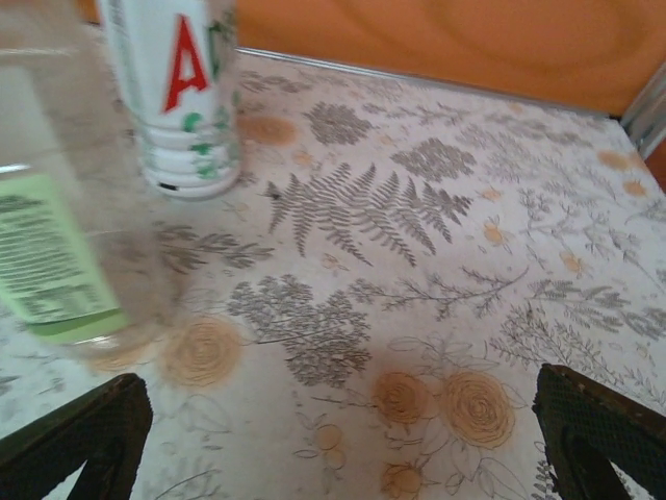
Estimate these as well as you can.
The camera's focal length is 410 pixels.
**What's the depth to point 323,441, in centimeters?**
18.8

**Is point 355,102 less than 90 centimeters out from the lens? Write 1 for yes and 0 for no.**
1

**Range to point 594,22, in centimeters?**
40.0

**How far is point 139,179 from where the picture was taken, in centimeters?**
27.6

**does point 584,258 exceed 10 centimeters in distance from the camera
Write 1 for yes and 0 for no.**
1

